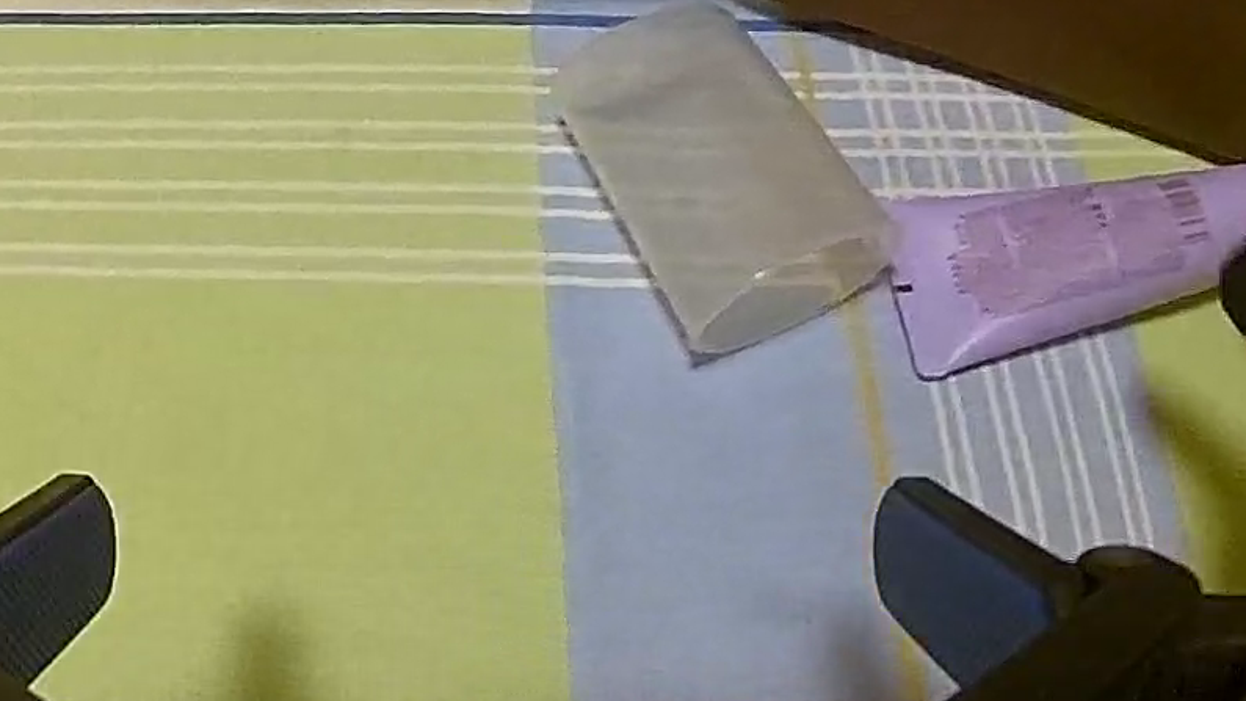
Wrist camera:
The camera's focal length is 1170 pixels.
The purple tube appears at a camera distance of 25 centimeters.
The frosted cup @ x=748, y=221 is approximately 5 centimeters in width.
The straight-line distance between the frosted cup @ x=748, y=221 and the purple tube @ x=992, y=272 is 6 centimeters.
